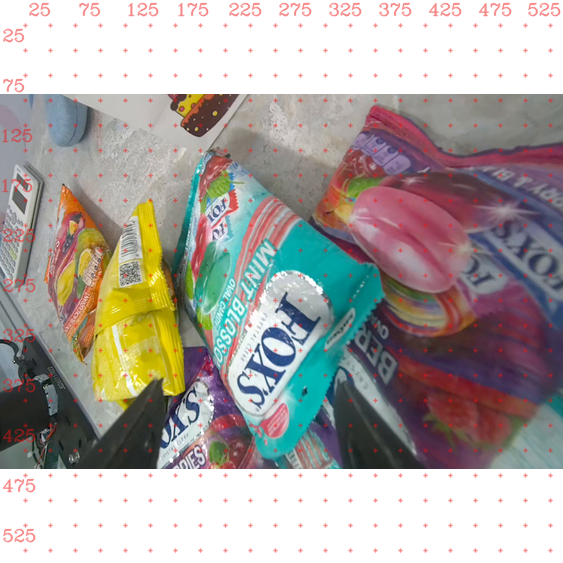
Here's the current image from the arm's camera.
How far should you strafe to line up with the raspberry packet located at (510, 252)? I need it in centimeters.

About 7.9 cm to the right, I think.

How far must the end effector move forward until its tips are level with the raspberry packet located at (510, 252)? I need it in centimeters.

Roughly 1.2 cm ahead of the tips.

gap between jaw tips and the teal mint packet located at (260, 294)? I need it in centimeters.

5.1 cm from the fingertips.

